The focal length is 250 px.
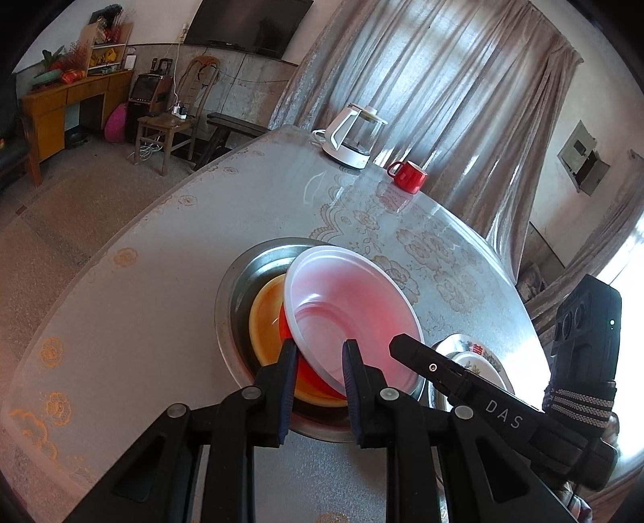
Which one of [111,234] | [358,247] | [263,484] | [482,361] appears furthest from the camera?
[111,234]

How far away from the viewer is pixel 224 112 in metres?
1.62

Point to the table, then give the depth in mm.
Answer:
(161,250), 211 mm

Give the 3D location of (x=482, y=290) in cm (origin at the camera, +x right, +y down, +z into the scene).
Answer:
(39.1, 2.2, 50.4)

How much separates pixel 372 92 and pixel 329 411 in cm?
190.3

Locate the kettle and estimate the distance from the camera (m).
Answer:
(354, 139), 0.568 m

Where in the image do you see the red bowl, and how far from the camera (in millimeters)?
[346,314], 201 millimeters

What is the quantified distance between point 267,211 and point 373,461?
0.32 m

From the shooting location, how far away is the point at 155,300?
0.581ft

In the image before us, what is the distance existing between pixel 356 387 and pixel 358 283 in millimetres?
124

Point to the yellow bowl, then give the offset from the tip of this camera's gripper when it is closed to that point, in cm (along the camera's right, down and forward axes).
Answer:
(266,318), offset (-3.6, -0.9, 3.4)

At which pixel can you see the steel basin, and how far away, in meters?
(242, 282), 0.169 meters

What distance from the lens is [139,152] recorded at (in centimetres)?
145.5

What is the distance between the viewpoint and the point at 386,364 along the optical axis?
17.6 cm

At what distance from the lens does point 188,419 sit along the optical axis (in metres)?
0.06

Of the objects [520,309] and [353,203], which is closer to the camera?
[353,203]

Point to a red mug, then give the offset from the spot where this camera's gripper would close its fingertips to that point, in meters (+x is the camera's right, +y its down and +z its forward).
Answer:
(407, 175), offset (0.268, -0.360, 0.550)

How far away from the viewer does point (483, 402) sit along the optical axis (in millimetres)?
82

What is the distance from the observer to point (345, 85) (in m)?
1.35

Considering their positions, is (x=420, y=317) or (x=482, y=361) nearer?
(x=482, y=361)

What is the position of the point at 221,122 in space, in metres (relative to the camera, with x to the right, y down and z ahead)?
(-0.715, -1.150, 1.419)

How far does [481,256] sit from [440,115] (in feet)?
4.41

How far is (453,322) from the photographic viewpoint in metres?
0.35
